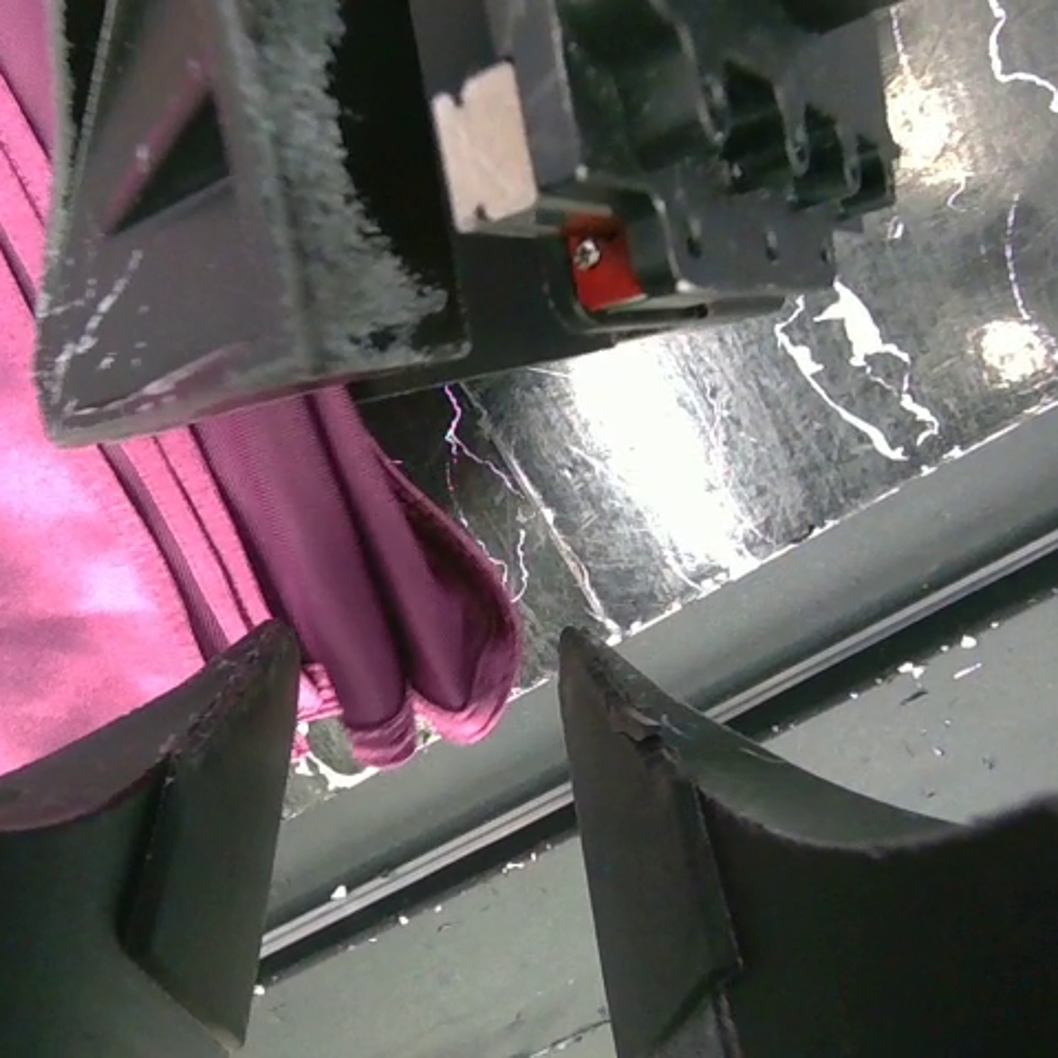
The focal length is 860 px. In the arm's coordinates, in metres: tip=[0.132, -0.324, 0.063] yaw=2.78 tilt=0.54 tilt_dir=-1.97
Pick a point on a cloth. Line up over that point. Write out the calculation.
Cloth: at (27, 585)
Where the gripper would land: (431, 605)
Gap right in the picture ≈ -0.092 m
Gap up in the picture ≈ -0.008 m, after correcting for the viewing angle (in raw pixels, the point is above the landing spot)
Picture right, in the arm's axes = (cos(yaw), sin(yaw)) = (cos(2.78), sin(2.78)) = (-0.935, 0.354)
Picture up, in the arm's axes = (-sin(yaw), cos(yaw)) = (-0.354, -0.935)
Move = gap right × picture right + gap up × picture up = -0.092 × (-0.935, 0.354) + (-0.008) × (-0.354, -0.935) = (0.089, -0.025) m
New position = tip + move = (0.132, -0.324) + (0.089, -0.025) = (0.221, -0.349) m
Length of the move = √(0.089² + (-0.025)²) = 0.092 m
Lined up before the move (within 0.02 m)? 0.092 ≥ 0.02, so no
